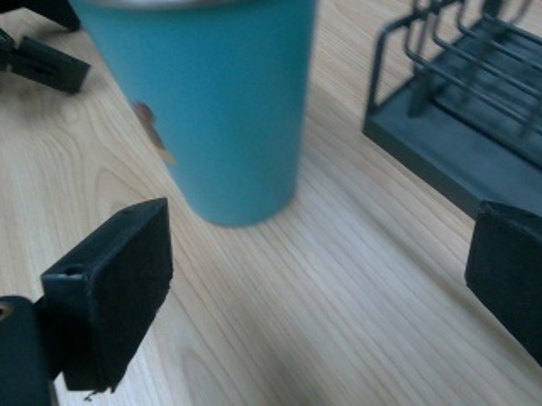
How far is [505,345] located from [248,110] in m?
0.132

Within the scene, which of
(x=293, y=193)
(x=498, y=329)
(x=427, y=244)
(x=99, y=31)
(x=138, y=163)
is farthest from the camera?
(x=138, y=163)

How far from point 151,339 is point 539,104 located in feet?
0.630

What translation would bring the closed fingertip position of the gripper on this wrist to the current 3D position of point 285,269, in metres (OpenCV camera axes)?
(-0.006, 0.024, 0.054)

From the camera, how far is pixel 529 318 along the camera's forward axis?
0.234ft

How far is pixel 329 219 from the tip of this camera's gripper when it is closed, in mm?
71

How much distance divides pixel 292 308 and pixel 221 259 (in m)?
0.040

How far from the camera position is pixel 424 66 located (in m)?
0.176

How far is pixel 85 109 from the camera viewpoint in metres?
0.245

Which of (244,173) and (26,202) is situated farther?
(26,202)

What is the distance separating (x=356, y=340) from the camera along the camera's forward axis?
145 millimetres

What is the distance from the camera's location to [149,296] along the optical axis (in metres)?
0.081

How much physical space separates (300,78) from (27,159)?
0.589ft

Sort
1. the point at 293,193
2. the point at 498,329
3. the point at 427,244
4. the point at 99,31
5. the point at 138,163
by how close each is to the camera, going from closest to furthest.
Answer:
the point at 99,31
the point at 498,329
the point at 427,244
the point at 293,193
the point at 138,163

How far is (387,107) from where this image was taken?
0.202m

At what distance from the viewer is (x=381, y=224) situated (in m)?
0.177

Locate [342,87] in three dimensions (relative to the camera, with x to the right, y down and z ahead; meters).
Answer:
(0.048, -0.077, 0.243)

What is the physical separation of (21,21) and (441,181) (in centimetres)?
36.8

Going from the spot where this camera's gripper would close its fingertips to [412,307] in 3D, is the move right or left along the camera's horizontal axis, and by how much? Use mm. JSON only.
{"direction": "right", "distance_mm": 47}

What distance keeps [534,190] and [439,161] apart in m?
0.042

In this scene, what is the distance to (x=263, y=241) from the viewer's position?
17.6 centimetres

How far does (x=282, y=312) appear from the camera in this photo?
15.4 cm

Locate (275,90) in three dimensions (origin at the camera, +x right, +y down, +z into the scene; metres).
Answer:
(0.001, -0.037, 0.120)

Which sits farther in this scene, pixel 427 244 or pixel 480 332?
pixel 427 244

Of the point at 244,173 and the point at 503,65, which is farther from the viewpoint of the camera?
the point at 503,65

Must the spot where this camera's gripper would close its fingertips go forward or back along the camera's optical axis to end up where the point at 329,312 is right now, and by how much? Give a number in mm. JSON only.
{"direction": "forward", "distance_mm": 41}

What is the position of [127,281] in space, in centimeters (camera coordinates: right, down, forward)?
(-2.7, 1.5, 7.1)
